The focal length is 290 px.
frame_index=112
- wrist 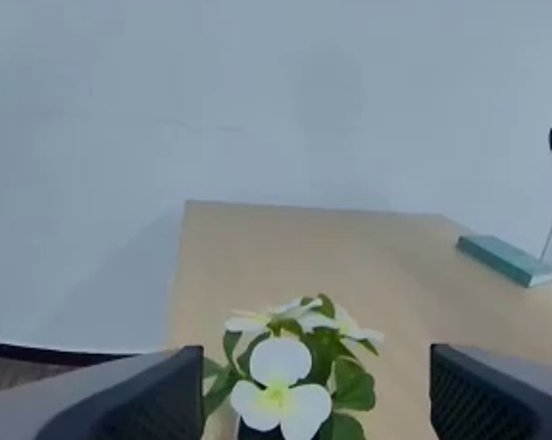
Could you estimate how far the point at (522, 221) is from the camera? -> 1298 millimetres
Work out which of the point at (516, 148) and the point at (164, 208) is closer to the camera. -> the point at (164, 208)
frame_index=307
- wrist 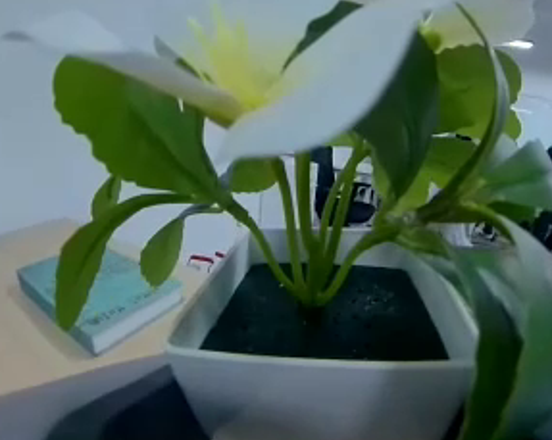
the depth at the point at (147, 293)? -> 396 millimetres
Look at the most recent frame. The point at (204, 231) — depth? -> 1393 millimetres
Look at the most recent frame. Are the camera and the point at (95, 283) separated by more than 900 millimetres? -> nope
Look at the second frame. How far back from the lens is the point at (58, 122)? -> 685 millimetres
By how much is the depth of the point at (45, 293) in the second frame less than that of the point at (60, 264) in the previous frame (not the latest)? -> 475 millimetres
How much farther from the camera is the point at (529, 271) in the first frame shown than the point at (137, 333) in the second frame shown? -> 166 millimetres
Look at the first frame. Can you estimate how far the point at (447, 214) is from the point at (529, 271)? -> 637 millimetres
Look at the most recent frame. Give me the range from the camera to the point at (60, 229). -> 664 millimetres
